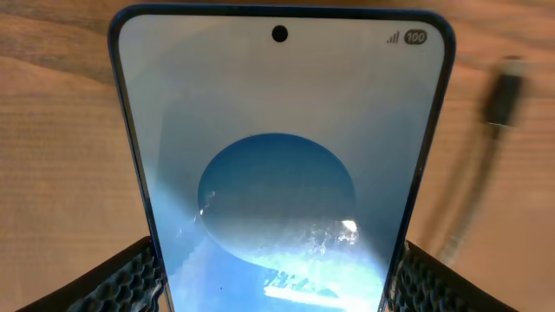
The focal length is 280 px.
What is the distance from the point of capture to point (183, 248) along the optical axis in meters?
0.083

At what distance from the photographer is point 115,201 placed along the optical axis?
13.3cm

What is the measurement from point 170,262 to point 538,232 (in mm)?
204

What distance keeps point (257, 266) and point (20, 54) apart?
119 mm

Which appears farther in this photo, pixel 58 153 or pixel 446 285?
pixel 58 153

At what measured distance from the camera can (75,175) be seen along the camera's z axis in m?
0.126

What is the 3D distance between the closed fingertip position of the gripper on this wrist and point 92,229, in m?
0.100

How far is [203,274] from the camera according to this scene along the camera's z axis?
0.087 metres

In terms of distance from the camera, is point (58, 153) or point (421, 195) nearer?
point (58, 153)

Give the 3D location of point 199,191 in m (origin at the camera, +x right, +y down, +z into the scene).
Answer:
(-0.021, 0.010, 0.076)

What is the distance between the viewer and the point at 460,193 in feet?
0.491

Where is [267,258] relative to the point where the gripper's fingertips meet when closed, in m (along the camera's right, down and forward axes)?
(-0.003, -0.003, -0.011)

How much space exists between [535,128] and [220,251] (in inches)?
6.35

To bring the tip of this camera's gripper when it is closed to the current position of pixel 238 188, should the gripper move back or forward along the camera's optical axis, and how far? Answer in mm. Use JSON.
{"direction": "back", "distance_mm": 20}

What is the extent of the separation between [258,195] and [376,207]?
0.106ft

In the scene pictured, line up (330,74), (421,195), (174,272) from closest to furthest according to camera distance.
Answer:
1. (330,74)
2. (174,272)
3. (421,195)

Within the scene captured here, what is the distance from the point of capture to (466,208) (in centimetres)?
15.4

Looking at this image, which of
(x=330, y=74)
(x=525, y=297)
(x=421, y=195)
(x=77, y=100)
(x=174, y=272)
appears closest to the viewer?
(x=330, y=74)

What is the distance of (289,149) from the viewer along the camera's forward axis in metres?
0.070

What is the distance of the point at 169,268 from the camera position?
0.087 m

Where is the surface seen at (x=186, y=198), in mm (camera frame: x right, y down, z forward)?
(-26, 12, 77)

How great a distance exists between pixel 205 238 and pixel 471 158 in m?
0.135

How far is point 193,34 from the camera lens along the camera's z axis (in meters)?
0.060

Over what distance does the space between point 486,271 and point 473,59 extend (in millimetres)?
133

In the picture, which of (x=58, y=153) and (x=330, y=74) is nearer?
(x=330, y=74)

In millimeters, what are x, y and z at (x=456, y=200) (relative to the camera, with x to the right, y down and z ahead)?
(96, 24, 151)

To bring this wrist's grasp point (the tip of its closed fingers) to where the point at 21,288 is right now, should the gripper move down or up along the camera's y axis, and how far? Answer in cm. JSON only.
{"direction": "down", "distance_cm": 3.5}
